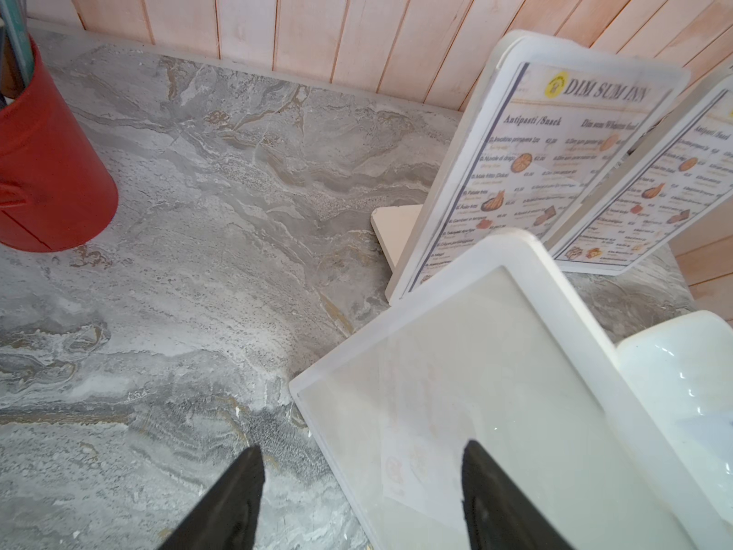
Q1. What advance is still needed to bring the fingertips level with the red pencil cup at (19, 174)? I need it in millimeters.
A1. 126 millimeters

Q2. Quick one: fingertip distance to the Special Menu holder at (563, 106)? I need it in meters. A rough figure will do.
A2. 0.22 meters

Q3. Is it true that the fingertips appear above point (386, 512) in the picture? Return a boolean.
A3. True

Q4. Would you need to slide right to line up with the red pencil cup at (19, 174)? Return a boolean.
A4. False

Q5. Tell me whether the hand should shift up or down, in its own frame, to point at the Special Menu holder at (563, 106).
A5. Up

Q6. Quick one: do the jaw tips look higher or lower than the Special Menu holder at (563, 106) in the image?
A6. Lower

